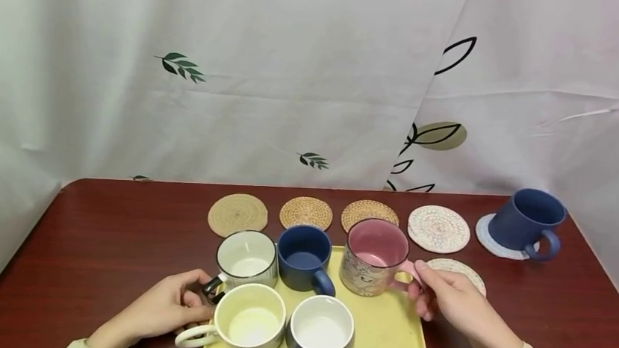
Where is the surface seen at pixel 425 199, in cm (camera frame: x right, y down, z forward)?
(23.2, 5.7, 69.2)

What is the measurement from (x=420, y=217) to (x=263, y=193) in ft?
1.012

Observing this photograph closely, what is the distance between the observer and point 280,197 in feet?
2.242

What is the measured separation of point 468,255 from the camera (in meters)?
0.596

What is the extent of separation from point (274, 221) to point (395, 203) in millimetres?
242

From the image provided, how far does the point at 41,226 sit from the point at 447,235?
0.732m

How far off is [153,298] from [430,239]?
45.6 cm

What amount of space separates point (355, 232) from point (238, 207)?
25.6 cm

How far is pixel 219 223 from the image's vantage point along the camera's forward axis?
0.615 m

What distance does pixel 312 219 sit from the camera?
633mm

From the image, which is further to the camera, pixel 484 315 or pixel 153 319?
pixel 153 319

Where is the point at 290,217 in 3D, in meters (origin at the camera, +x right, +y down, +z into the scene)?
(-0.035, 0.091, 0.637)

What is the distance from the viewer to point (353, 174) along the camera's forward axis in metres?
0.670

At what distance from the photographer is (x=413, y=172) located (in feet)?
2.169

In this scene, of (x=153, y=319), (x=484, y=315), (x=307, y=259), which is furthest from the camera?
(x=307, y=259)

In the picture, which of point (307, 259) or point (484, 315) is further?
point (307, 259)

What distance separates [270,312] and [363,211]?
26.6cm

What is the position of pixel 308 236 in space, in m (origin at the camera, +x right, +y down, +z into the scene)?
(-0.002, 0.116, 0.572)

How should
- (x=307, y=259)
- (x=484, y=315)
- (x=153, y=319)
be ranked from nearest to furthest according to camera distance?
(x=484, y=315), (x=153, y=319), (x=307, y=259)

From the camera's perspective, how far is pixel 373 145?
0.606 meters

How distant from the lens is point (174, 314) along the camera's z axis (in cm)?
44.3

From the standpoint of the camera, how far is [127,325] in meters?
0.414
